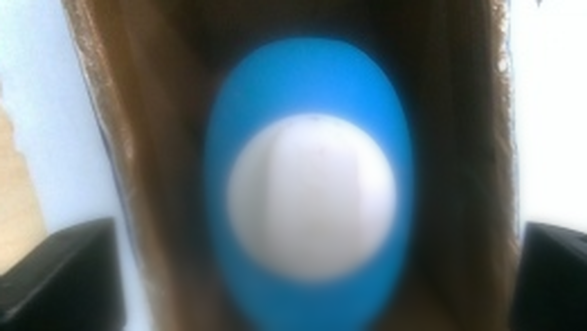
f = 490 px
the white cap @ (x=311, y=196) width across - 3 centimeters
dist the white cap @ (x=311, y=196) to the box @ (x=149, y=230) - 6 centimeters
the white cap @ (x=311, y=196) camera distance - 9 centimeters
